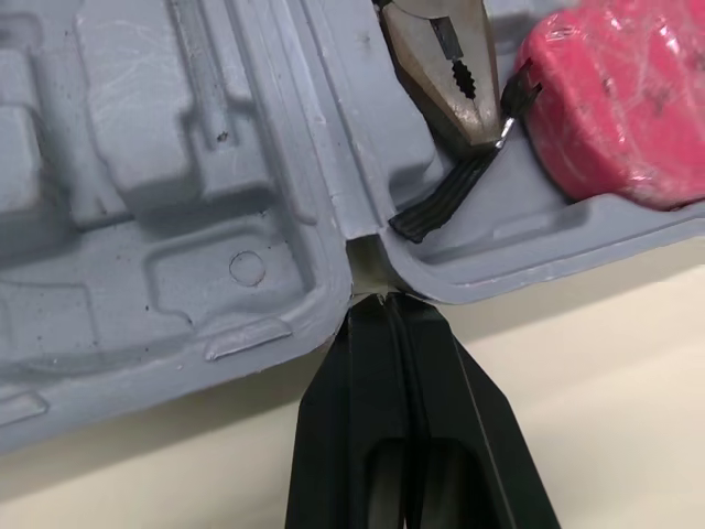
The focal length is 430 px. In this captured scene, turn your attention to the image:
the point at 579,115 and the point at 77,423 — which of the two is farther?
the point at 579,115

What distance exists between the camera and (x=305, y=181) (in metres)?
0.089

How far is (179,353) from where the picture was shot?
7.9 cm

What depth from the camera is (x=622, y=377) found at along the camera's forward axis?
0.112 meters

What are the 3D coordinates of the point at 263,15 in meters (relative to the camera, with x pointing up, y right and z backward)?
(0.056, -0.020, -0.095)

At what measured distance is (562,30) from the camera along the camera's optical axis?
10.8 cm

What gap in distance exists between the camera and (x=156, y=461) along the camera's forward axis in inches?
3.52

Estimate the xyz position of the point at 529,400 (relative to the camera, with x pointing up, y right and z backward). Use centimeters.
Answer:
(-3.3, 4.4, -10.6)

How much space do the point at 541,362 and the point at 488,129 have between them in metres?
0.060

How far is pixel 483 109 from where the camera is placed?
0.106m

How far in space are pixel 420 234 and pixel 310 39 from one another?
0.053 metres

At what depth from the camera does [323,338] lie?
8.2 cm

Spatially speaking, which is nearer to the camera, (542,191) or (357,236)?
(357,236)

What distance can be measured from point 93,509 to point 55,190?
65mm

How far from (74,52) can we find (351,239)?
0.075 m

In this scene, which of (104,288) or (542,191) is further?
(542,191)

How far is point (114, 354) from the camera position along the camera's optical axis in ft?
0.290

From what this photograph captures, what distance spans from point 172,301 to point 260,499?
0.153 ft

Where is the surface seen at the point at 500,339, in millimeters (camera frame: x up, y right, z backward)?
(-18, 37, -107)

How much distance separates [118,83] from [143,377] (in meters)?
0.062

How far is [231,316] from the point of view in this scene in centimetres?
8.4
